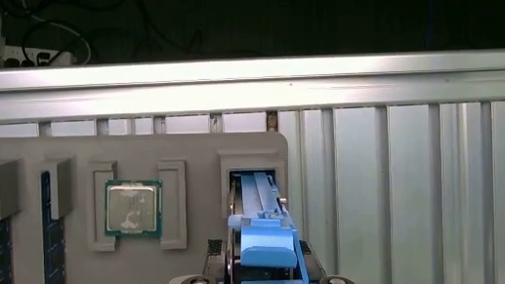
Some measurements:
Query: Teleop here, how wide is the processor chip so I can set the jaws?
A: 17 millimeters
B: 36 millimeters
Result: B
